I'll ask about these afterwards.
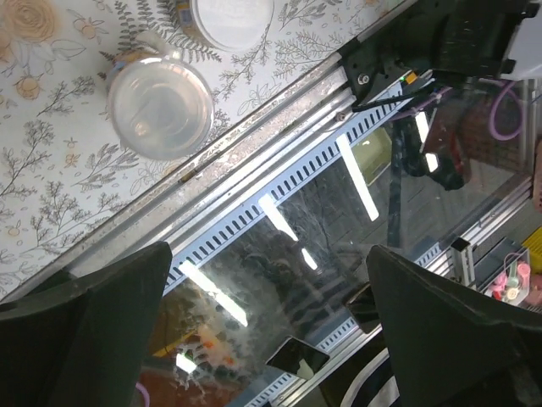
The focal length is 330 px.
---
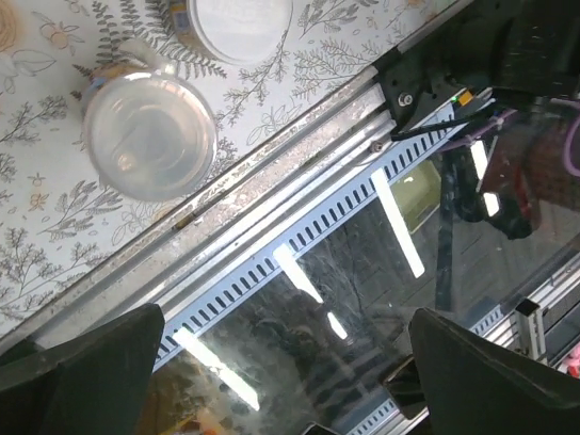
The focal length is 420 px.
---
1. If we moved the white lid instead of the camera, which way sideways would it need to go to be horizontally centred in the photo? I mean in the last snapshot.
right
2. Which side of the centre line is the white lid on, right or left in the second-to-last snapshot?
left
